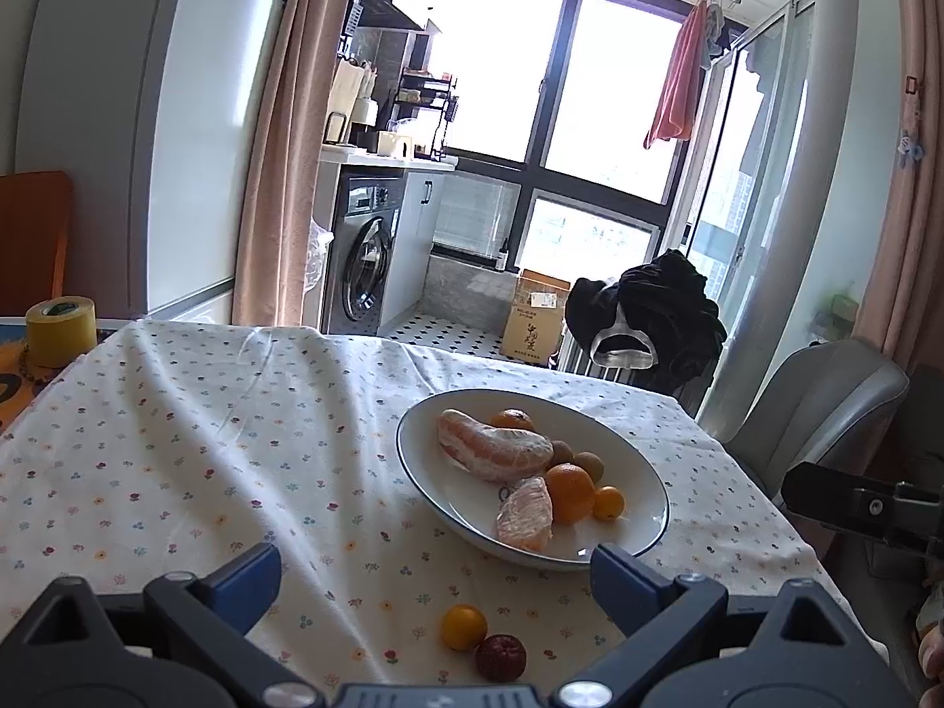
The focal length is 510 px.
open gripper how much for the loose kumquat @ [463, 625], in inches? My estimate is 1.0 inches.
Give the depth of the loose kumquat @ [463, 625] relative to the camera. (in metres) That's 0.246 metres.
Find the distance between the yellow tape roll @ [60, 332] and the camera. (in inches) About 15.3 inches from the camera.
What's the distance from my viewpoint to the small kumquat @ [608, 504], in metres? The camera is 0.357 metres from the small kumquat @ [608, 504].
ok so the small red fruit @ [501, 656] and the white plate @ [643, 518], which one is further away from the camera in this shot I think the white plate.
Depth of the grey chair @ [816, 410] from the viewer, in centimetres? Its depth is about 98.3 centimetres.
